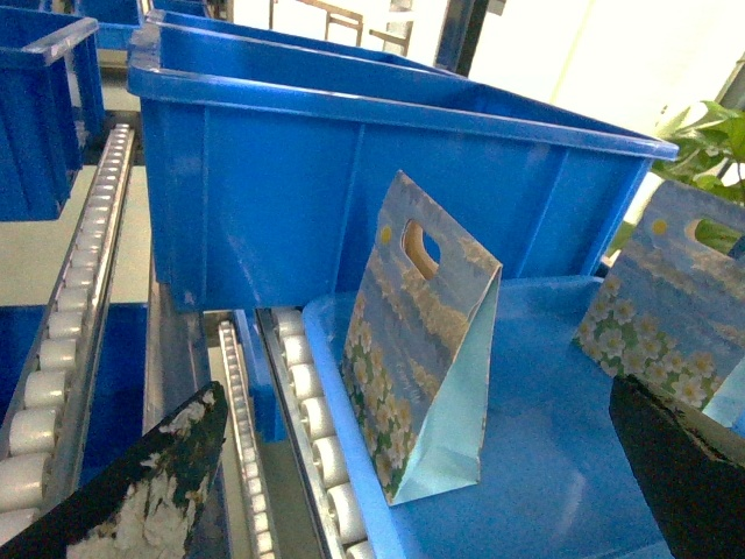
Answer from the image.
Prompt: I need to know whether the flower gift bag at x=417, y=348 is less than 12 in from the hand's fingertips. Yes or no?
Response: yes

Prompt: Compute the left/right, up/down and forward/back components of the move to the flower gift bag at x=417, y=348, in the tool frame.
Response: 0.4 in right, 3.0 in down and 4.5 in forward

